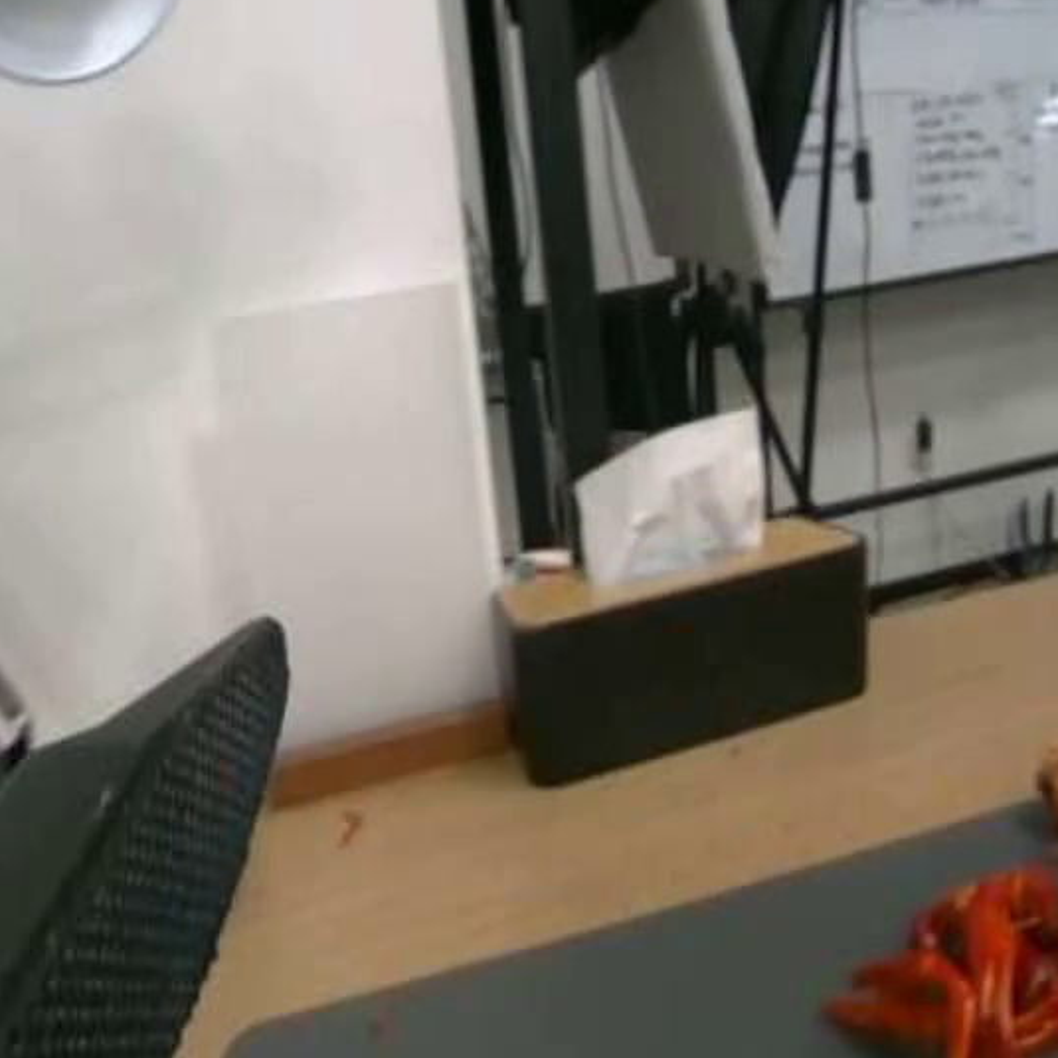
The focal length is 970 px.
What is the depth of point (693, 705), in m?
0.588
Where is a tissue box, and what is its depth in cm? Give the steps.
Pixel: (629, 673)
Edge pixels: (506, 691), (866, 605)
Span in pixels = sqrt((866 - 506)^2 + (691 - 605)^2) = 370 px
Real span ≈ 22.8 cm
Distance from the camera = focal length * real span / span in pixels = 970 * 22.8 / 370 = 59.8 cm
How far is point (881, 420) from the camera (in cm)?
291.6
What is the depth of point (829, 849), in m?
0.528
